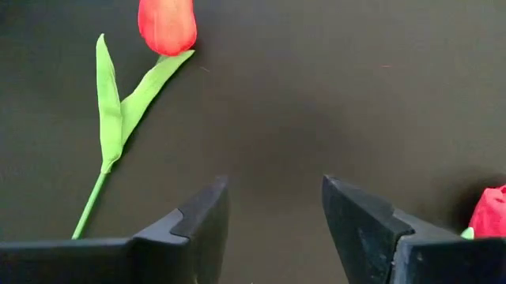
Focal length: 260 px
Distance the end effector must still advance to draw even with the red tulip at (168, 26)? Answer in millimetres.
78
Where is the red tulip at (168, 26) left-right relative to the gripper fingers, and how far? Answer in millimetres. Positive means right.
-67
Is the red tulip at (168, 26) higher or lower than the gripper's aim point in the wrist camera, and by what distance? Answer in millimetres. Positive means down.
-68
